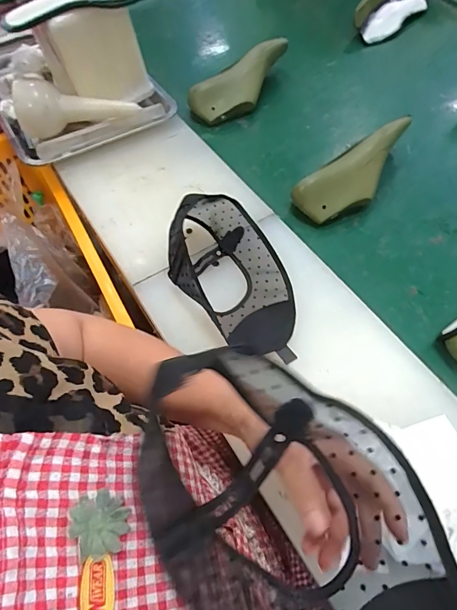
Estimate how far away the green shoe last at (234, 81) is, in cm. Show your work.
Endpoints: (189, 109), (287, 45)
Actual span ≈ 23.7 cm
Span in pixels = sqrt((287 - 189)^2 + (109 - 45)^2) = 117 px
Focal length ≈ 380 px
Distance from the camera = focal length * actual span / span in pixels = 380 * 23.7 / 117 = 77.0 cm
